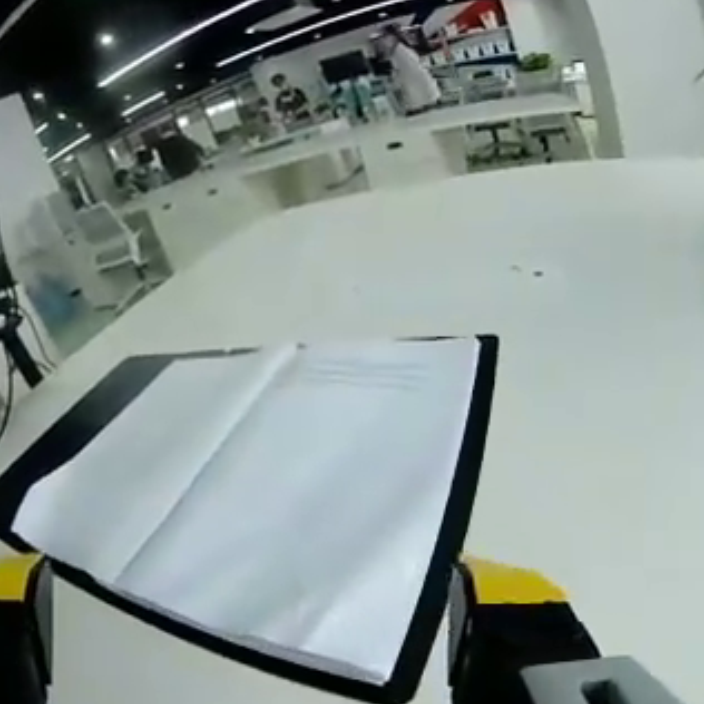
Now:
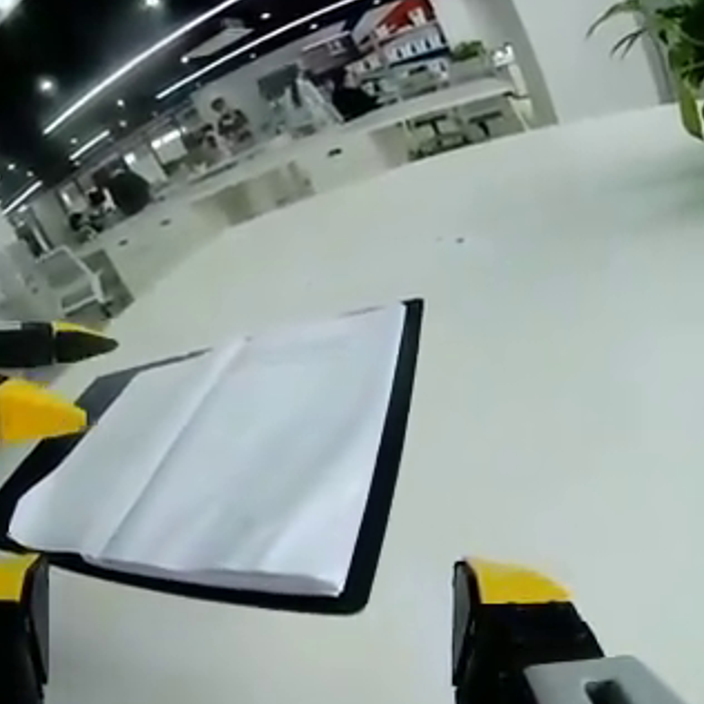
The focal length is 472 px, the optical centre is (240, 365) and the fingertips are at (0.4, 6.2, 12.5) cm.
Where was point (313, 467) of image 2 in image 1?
[369, 531]
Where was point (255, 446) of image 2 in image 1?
[307, 488]
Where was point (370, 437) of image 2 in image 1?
[436, 504]
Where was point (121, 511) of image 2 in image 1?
[141, 534]
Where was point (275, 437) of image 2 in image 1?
[330, 481]
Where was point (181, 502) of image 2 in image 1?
[212, 539]
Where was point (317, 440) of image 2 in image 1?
[376, 495]
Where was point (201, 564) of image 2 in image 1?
[231, 624]
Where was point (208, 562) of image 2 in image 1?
[240, 625]
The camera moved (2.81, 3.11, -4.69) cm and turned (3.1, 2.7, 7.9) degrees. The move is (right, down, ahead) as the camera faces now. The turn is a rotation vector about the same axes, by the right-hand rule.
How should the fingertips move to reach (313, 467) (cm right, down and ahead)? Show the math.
Match in image 1: (369, 531)
Lens distortion: too large to triangulate
Depth by eye ~ 29.6 cm
Right of the camera ~ 4.6 cm
Down from the camera ~ 6.6 cm
Offset = (right, down, depth) - fingertips = (4.6, 6.6, 29.6) - (0.4, 6.2, 12.5) = (4.2, 0.4, 17.1) cm
Between the fingers? no
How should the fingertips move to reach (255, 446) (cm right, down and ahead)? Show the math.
Match in image 1: (307, 488)
Lens distortion: small
Corrected for the turn = (307, 488) rotated by (-3.1, -2.7, -7.9) degrees = (303, 506)
Disparity in y = 506 - 446 = 60 px
Pixels from centre = 506 - 365 = 141 px
Depth = (focal length * move down - pixels from centre * move ahead) / disparity = (472 * 3.11 - 141 * (-4.69)) / 60 = (1467.92 - (-661.29)) / 60 = 2129.21 / 60 = 35.5 cm
Right of the camera = (x - centre x) * depth / focal length = (255 - 240) * 35.5 / 472 = 1.1 cm
Down from the camera = (y - centre y) * depth / focal length = (446 - 365) * 35.5 / 472 = 6.1 cm
Offset = (right, down, depth) - fingertips = (1.1, 6.1, 35.5) - (0.4, 6.2, 12.5) = (0.7, -0.1, 23.0) cm
Between the fingers? no
